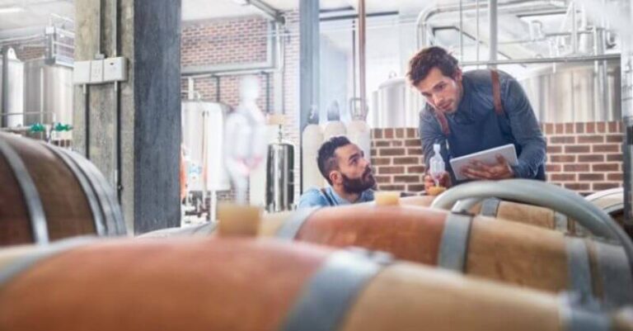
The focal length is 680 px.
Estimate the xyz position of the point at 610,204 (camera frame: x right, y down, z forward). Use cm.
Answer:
(132, 17, 309)

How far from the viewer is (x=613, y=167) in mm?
6055

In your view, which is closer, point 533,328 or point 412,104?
point 533,328

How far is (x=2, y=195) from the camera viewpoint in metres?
1.52

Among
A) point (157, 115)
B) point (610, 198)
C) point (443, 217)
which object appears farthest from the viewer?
point (157, 115)

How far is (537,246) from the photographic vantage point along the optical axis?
4.47 ft

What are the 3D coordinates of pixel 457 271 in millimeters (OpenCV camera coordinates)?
(260, 195, 1258)

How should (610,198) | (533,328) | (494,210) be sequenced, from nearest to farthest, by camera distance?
(533,328)
(494,210)
(610,198)

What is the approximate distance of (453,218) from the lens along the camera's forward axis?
1401 mm

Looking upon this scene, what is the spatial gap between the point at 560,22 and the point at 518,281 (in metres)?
12.0

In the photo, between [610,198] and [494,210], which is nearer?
[494,210]

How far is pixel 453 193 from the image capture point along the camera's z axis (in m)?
1.74

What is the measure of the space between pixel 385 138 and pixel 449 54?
2963mm

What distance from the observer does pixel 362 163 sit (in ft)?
13.9

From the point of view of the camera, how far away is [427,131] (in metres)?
3.38

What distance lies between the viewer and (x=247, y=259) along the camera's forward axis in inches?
32.5

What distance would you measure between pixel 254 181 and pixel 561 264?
34.3 feet

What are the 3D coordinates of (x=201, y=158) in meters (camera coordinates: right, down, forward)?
(-1.92, -0.11, 11.46)

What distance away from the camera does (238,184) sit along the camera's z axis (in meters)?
12.2

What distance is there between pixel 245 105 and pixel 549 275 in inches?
452

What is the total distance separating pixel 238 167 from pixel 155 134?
8387 millimetres

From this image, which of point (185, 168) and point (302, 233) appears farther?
point (185, 168)

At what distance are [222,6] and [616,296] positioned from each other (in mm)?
11457
